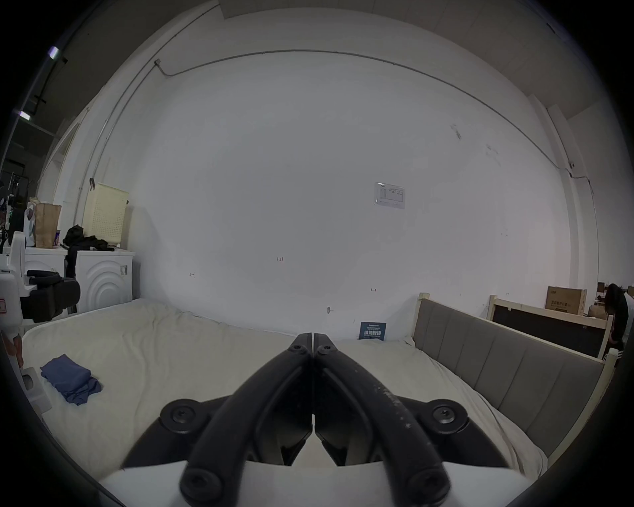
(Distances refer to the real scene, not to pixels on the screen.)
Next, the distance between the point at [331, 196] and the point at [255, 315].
Roughly 91.0 cm.

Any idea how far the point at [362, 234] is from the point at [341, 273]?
About 27.9 cm.

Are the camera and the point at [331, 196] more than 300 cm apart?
No

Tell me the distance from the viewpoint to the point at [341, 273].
That's 115.1 cm.

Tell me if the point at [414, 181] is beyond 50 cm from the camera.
Yes

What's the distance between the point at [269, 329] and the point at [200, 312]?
Estimated: 52.4 cm.

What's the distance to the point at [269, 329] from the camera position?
It's 112.8 cm away.

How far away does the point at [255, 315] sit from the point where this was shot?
Approximately 113.1 cm.

